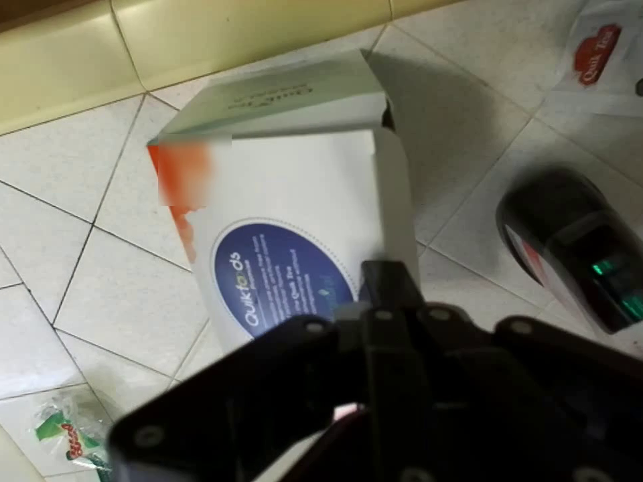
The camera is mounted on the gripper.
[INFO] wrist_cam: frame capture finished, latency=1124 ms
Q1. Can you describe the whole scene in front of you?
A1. A white box with a dark blue oval label sits on a pale tiled surface, with your black gripper in front of it. A dark object with green glowing spots is to the right, below a pale packet with a red logo. A small clear wrapper with green and red markings lies at the lower left, and glossy yellow tiles run along the top.

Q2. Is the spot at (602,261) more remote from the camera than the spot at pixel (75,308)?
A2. no

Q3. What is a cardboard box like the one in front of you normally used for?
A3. Holding packaged goods

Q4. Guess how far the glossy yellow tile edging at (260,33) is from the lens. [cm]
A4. 28.6

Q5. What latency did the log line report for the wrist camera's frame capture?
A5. The log line reported a latency of 1124 ms.

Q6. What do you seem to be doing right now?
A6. You seem to be reaching for or gripping a white cardboard box on a tiled counter.

